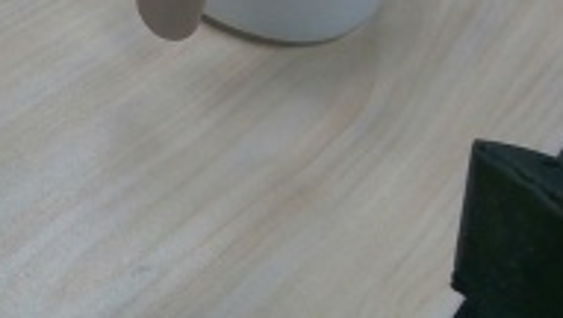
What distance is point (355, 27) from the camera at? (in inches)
Approximately 8.2 inches.
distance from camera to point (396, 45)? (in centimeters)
About 21.4 centimeters from the camera.
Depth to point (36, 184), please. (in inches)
Roughly 5.8 inches.
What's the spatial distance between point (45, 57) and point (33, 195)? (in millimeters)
Close to 45 millimeters.
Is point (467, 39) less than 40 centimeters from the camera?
yep
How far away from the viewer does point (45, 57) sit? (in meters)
Its depth is about 0.169 meters.
